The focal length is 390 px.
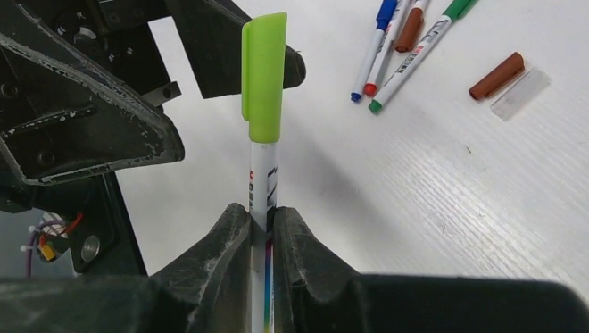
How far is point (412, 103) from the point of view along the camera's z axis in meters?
0.323

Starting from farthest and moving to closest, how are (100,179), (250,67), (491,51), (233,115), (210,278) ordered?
(100,179)
(233,115)
(491,51)
(250,67)
(210,278)

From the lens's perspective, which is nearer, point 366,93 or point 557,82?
point 557,82

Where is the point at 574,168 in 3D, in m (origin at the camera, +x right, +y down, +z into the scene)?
(0.179, 0.001, 0.256)

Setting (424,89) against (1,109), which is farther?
(424,89)

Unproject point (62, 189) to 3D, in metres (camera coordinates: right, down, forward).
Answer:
(-0.273, 0.027, 0.431)

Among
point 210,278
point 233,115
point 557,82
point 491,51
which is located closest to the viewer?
point 210,278

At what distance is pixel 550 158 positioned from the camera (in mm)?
264

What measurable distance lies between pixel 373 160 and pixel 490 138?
85mm

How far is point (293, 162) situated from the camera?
35.6 centimetres

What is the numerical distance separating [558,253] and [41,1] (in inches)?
12.48

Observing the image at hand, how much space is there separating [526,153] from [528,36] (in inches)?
3.77

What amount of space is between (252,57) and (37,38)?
7.8cm

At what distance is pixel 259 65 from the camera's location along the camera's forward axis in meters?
0.124

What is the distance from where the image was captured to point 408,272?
278mm

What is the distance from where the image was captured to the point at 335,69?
1.221ft

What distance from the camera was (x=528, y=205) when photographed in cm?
26.0

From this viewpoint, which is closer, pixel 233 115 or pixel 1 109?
pixel 1 109

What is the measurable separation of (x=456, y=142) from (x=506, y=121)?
0.036 meters

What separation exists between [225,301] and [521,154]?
26.6 centimetres

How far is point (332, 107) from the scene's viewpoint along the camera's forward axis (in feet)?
1.174

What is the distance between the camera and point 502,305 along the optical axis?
0.109 feet

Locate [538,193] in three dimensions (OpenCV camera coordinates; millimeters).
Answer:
(159, 18, 260)
